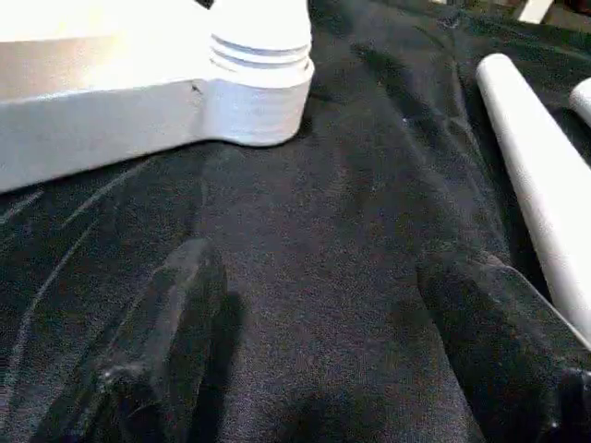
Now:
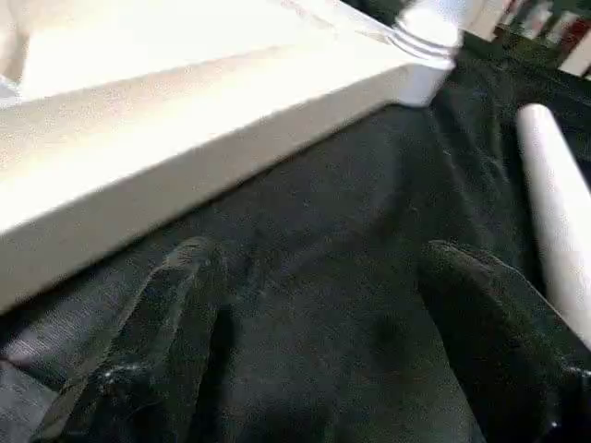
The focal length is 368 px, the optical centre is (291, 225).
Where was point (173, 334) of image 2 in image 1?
on the gripper
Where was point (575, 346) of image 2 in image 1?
on the gripper
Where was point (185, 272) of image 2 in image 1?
on the gripper
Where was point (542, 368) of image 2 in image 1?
on the gripper
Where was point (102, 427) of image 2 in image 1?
on the gripper
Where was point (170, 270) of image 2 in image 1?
on the gripper
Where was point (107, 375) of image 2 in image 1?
on the gripper
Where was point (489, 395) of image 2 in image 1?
on the gripper
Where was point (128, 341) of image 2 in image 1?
on the gripper
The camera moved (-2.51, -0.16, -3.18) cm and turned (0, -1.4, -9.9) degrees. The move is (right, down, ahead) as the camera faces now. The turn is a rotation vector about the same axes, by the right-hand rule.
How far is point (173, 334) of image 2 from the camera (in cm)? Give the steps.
In image 1: it moves with the camera, so can't triangulate
Depth ~ 6.5 cm
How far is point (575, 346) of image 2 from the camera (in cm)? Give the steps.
In image 1: it moves with the camera, so can't triangulate
Depth ~ 6.0 cm
